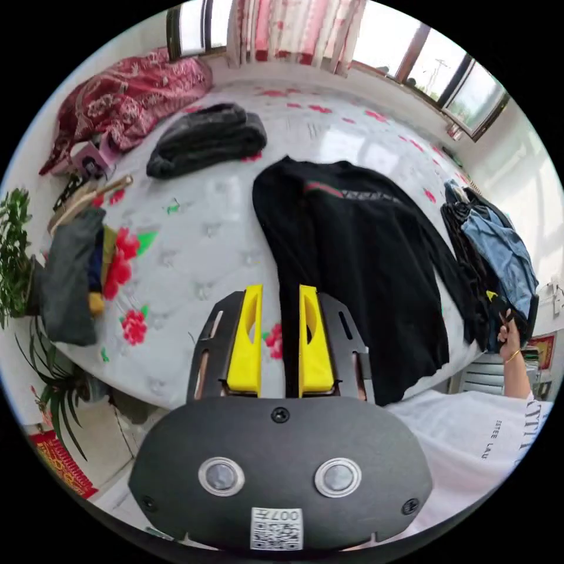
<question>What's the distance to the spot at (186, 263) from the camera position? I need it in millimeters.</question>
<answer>476 mm</answer>
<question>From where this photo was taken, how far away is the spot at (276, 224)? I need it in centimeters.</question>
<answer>49.4 cm</answer>
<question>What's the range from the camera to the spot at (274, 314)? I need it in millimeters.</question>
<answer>466 mm</answer>
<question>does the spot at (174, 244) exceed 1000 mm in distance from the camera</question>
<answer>no</answer>
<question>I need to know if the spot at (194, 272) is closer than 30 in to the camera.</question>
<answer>yes</answer>
